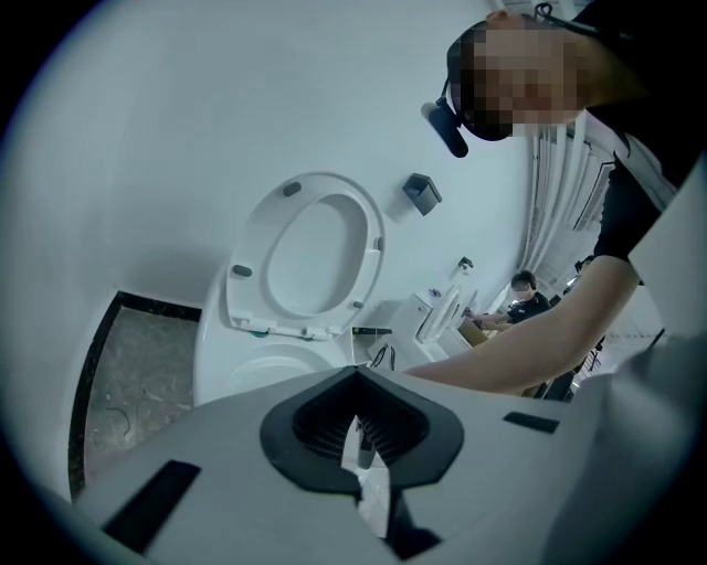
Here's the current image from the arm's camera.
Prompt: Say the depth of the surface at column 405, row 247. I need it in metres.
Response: Approximately 0.999 m.

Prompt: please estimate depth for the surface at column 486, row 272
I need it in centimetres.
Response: About 210.2 cm from the camera.

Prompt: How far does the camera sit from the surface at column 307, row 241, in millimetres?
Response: The depth is 368 mm.

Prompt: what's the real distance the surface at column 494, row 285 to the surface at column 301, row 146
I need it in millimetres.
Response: ~3565 mm

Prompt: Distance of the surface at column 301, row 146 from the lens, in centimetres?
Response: Roughly 45.4 cm.

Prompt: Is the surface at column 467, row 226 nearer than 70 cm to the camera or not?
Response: No.

